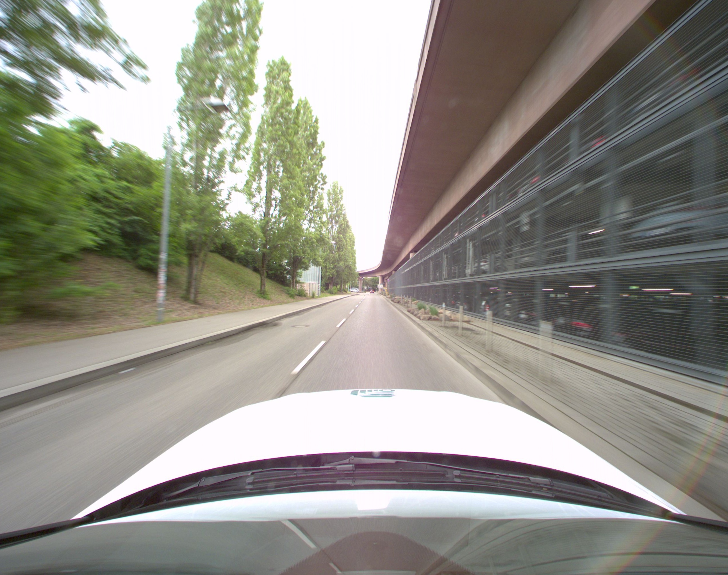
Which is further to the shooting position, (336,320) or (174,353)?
(336,320)

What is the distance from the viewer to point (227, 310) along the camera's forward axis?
1612cm

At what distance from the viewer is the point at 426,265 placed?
1075 inches

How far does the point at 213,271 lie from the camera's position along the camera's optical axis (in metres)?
23.6

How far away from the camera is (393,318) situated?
1410 cm

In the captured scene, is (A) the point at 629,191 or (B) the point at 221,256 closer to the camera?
(A) the point at 629,191

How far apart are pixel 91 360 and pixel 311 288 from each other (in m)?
39.9

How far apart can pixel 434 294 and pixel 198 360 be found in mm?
19293

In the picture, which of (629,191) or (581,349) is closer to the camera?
(629,191)

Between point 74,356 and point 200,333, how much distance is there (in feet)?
9.75

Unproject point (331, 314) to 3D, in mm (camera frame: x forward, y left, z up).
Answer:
(16266, 2245, -1703)

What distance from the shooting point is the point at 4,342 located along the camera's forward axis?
6.19 meters

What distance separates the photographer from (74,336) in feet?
23.6

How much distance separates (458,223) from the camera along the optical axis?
1676 centimetres

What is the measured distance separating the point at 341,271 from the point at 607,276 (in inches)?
2379

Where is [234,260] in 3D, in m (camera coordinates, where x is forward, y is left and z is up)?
(31.12, 15.39, 2.85)

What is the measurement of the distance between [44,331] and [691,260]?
14589mm

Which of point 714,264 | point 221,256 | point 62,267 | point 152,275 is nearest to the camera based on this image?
point 714,264

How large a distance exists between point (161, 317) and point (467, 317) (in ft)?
42.4

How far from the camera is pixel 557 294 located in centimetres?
743

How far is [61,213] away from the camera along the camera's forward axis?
8.01 meters

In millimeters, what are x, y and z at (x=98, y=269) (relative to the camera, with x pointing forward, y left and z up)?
(12689, 12622, 739)

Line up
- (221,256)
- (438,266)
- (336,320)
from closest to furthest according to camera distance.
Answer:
1. (336,320)
2. (438,266)
3. (221,256)
